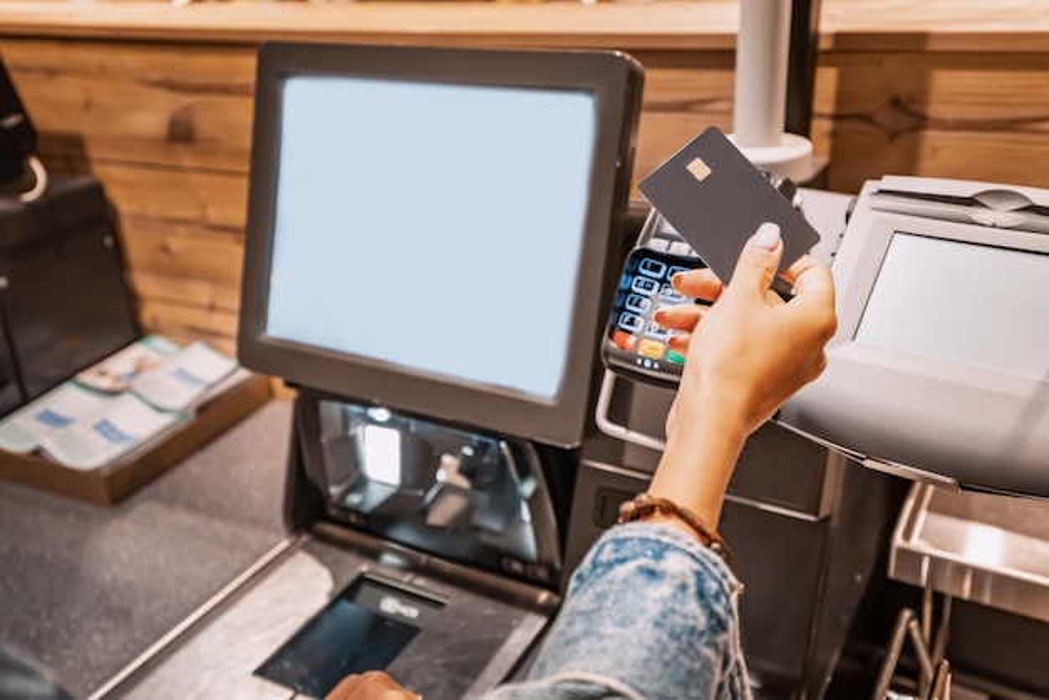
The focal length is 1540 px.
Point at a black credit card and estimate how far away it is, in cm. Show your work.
Position in the image: (723, 203)
Edge pixels: (659, 166), (806, 252)
Size in the image = sqrt((806 - 659)^2 + (252 - 166)^2) = 170 px
Physical size: about 9.5 cm
Depth = focal length * physical size / size in the image = 1540 * 9.5 / 170 = 86.1 cm
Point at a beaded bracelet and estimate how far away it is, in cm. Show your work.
Position in the image: (686, 518)
Edge pixels: (625, 501), (734, 558)
Size in the image = sqrt((734 - 625)^2 + (558 - 501)^2) = 123 px
Physical size: about 6.1 cm
Depth = focal length * physical size / size in the image = 1540 * 6.1 / 123 = 76.4 cm
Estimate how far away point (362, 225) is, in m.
1.098
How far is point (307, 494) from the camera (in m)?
1.216
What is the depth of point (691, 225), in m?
0.853
